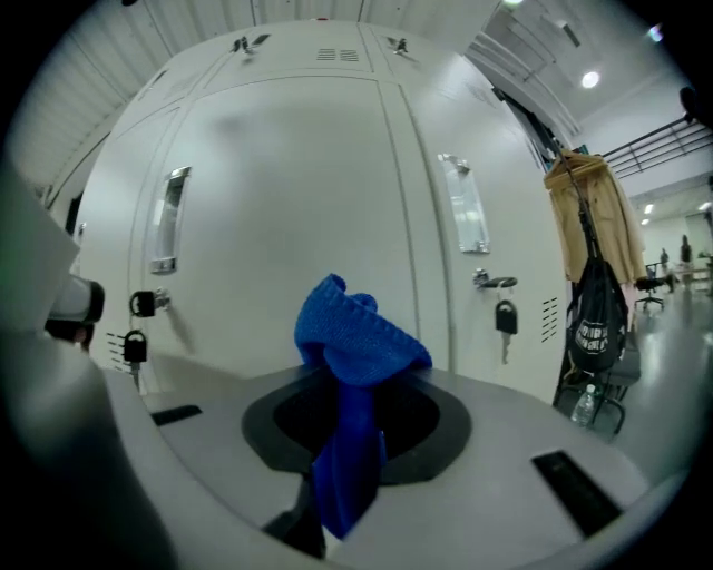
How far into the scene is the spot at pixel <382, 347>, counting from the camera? Around 7.4 cm
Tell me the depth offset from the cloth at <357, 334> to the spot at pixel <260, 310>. Around 4.0 cm
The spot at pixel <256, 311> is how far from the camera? Around 11.4 cm
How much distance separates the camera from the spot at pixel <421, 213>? Around 13.7 cm
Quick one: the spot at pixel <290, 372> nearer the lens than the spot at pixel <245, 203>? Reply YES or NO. YES
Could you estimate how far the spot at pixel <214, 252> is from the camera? Around 11.0 cm
